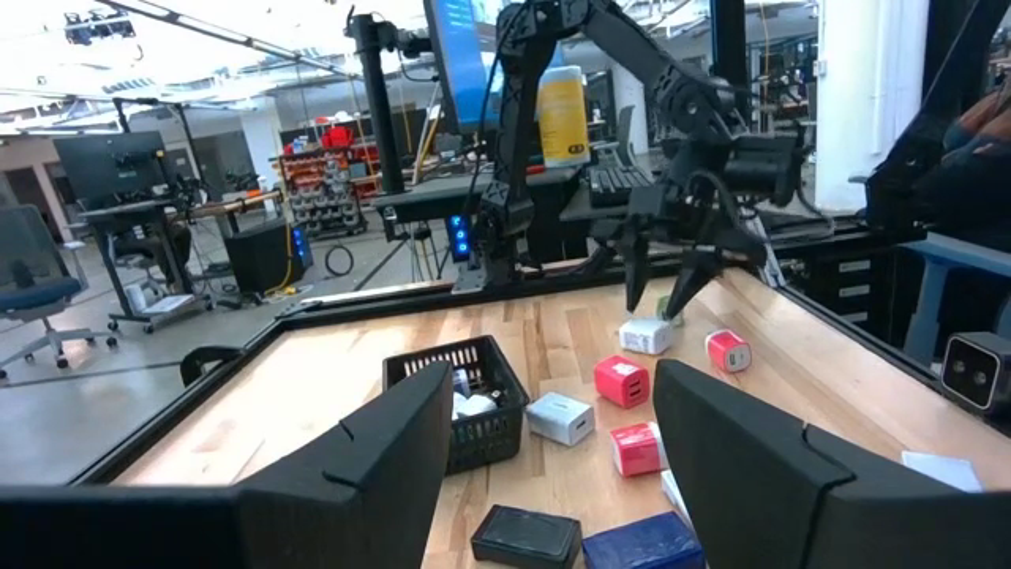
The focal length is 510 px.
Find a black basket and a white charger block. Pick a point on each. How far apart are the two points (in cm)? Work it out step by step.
Black basket: pixel (485, 433), depth ≈ 39.1 cm
White charger block: pixel (559, 416), depth ≈ 41.9 cm
Gap across the image ≈ 6.0 cm
Depth gap = 41.9 − 39.1 = 2.8 cm
Straight-line distance = √(gap across the image² + depth gap²) = √(6.0² + 2.8²) = 6.6 cm
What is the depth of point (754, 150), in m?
0.512
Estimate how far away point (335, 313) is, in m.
0.805
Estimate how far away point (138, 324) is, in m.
3.524
